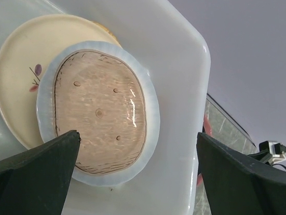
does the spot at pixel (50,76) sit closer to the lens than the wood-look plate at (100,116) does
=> yes
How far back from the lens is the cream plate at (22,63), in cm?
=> 24.0
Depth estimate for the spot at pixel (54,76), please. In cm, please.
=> 21.2
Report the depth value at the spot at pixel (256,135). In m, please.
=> 0.695
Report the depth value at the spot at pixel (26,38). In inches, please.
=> 9.7
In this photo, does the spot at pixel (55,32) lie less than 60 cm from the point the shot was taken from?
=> yes
